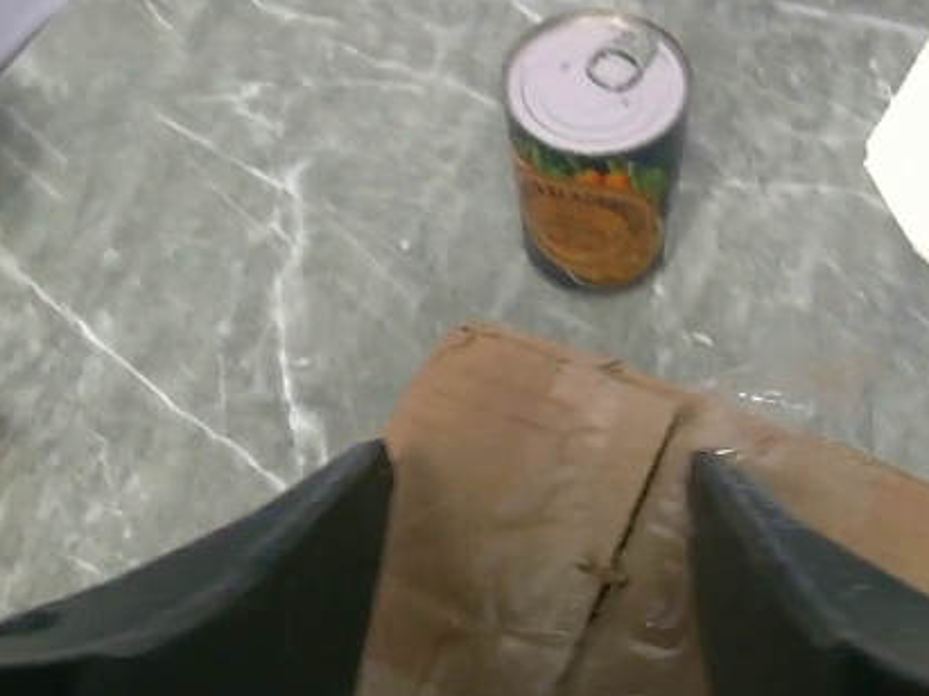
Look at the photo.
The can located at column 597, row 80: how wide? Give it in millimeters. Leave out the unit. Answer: 66
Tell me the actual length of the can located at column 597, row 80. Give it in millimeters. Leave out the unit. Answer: 120
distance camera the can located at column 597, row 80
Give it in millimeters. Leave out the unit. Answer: 345
